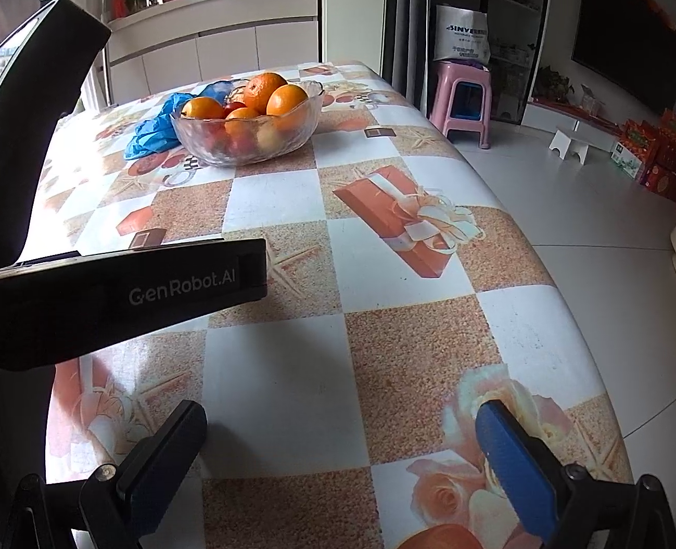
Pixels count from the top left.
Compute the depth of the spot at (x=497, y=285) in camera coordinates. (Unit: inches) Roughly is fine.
6 in.

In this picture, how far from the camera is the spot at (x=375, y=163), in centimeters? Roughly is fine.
23 cm.

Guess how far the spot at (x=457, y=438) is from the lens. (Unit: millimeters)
100 mm.

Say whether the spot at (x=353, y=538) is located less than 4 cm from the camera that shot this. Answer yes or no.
No.

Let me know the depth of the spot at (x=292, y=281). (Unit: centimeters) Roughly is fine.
16 cm.

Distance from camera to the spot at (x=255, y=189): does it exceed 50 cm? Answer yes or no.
No.

